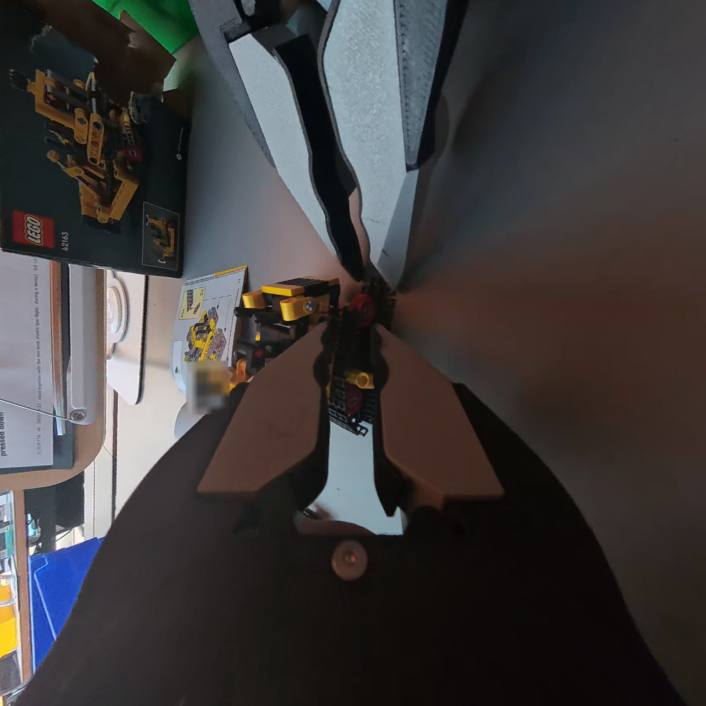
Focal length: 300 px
How far do you reckon the spot at pixel (647, 642) is from the spot at pixel (321, 11) (inches)? Round it. Answer: 10 inches
Looking at this photo, what's the depth of the spot at pixel (618, 50) (inches)? Round it. Answer: 4 inches
The spot at pixel (581, 309) vs the spot at pixel (200, 280): is the first one farther from the camera? Reply YES or NO. Answer: NO
how far is the spot at pixel (91, 282) from the spot at pixel (618, 50) in real life
In inches, please. Round it. Answer: 15 inches
the spot at pixel (321, 11) vs the spot at pixel (51, 505), which is further away Answer: the spot at pixel (51, 505)
Does the camera see the spot at pixel (91, 282) from a shorter distance than the spot at pixel (647, 642)? Reply YES or NO. Answer: NO
What's the straight distance from the spot at pixel (200, 280) over to the spot at pixel (51, 505) (inches)? Round it. Answer: 77 inches
